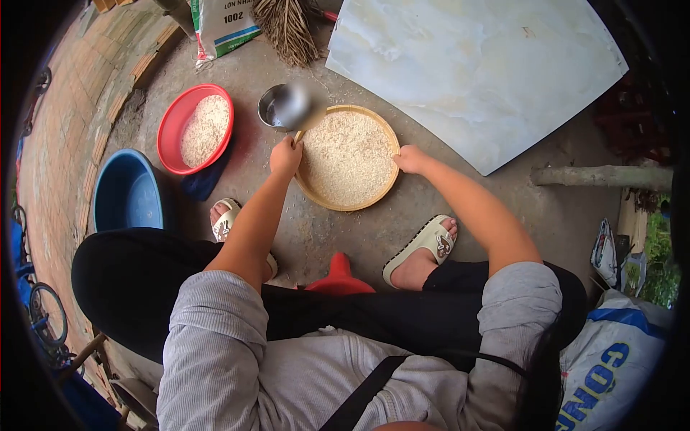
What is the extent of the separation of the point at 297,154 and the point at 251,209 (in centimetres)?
21.4

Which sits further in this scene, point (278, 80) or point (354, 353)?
point (278, 80)

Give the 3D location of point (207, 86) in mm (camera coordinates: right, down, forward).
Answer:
(-399, -358, 448)

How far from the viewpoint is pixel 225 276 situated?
208mm

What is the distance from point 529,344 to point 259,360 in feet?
0.868

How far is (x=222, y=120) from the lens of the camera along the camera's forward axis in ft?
1.594

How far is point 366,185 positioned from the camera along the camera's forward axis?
0.548 meters

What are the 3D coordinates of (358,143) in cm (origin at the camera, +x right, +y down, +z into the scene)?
(2.0, -18.0, 54.0)

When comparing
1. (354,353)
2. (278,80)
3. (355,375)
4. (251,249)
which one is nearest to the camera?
(355,375)

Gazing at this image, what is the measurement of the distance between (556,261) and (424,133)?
90.1 centimetres

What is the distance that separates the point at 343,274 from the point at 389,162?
0.300 meters

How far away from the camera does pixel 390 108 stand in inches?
22.50

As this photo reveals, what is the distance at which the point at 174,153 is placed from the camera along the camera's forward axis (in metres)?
0.480

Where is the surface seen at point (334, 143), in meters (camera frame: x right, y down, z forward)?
(-0.039, -0.178, 0.540)

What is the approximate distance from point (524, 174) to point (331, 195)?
2.278 feet

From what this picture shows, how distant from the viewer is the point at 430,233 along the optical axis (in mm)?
562

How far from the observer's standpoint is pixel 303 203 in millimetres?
580

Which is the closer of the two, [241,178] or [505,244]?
[505,244]

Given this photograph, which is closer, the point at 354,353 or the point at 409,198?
the point at 354,353

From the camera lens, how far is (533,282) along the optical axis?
0.532 feet

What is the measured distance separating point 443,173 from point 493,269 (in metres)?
0.193

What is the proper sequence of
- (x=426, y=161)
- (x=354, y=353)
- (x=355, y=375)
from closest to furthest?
(x=355, y=375) → (x=354, y=353) → (x=426, y=161)

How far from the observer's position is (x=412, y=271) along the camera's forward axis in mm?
504
